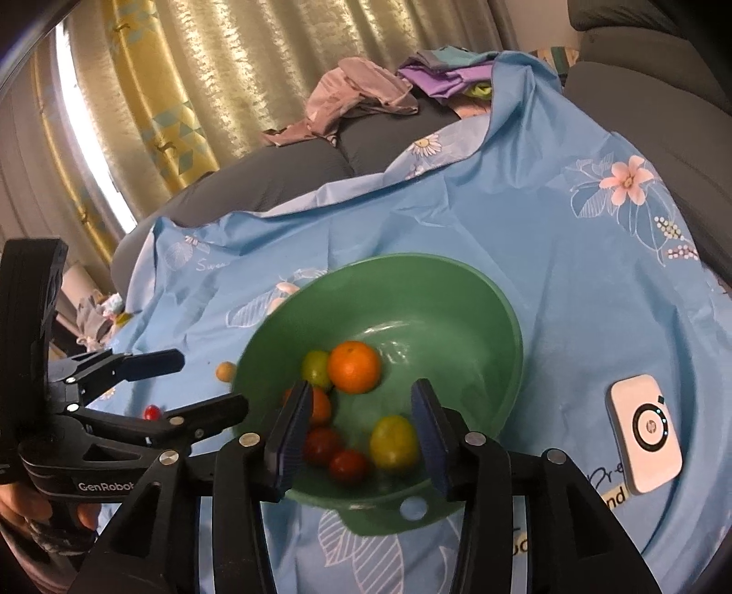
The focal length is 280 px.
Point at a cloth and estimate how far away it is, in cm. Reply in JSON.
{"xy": [359, 87], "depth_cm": 45.5}
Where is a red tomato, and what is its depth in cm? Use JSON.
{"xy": [324, 442], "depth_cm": 19.3}
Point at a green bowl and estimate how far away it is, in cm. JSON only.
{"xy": [438, 322], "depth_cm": 24.8}
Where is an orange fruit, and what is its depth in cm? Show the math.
Position in the image: (354, 363)
Edge pixels: (327, 367), (380, 367)
Span in pixels = 380 - 327 = 53 px
Physical span ≈ 4.5 cm
Depth = focal length × physical span / span in pixels = 280 × 4.5 / 53 = 23.8 cm
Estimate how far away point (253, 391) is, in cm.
20.7
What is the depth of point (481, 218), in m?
0.40
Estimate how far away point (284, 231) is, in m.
0.58
